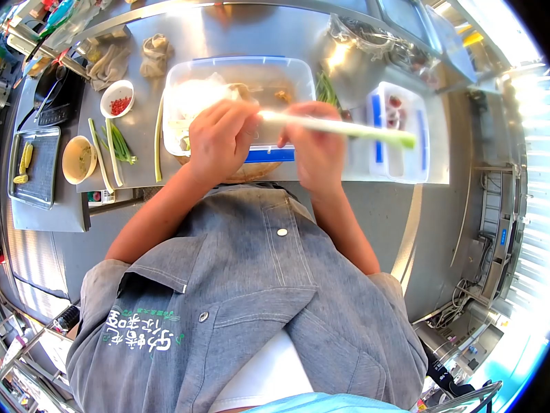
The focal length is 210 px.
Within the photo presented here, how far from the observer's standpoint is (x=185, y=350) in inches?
6.03

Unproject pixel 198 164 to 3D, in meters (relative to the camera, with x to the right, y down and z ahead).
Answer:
(-0.102, -0.057, 0.268)

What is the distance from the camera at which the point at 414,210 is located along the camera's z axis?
1.726 meters

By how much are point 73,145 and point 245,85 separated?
677mm

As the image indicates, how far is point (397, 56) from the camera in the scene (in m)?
0.651

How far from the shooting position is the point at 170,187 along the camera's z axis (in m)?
0.289

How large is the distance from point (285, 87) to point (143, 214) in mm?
530

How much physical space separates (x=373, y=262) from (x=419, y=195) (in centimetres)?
182.4

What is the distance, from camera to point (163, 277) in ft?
0.638

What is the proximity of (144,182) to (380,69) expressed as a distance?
1103 mm

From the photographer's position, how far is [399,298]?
0.313 m

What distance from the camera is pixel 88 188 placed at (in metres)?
0.581

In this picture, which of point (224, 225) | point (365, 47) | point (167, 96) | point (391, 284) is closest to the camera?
point (224, 225)

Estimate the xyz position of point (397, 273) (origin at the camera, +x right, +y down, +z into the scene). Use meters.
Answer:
(1.192, 0.632, 1.728)

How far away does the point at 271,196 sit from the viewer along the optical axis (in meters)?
0.341

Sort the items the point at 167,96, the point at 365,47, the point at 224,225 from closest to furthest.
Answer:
1. the point at 224,225
2. the point at 167,96
3. the point at 365,47

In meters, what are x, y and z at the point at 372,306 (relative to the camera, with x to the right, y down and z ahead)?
(0.126, 0.124, 0.227)

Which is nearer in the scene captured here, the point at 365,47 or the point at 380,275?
the point at 380,275

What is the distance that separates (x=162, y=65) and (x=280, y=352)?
86.6cm

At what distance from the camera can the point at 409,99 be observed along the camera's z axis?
0.652 metres

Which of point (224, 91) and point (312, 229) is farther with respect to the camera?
point (224, 91)

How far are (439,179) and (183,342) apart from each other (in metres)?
1.161

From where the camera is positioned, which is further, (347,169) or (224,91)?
(347,169)
